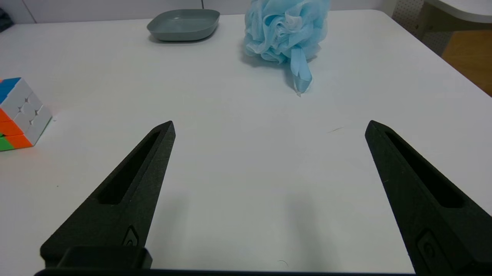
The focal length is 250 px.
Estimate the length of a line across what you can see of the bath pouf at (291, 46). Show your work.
Actual span: about 10.8 cm
Opposite edges: (245, 46), (318, 47)
Span in pixels = sqrt((318 - 245)^2 + (47 - 46)^2) = 73 px
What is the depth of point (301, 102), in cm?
31.3
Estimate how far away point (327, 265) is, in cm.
17.3
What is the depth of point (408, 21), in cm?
81.1
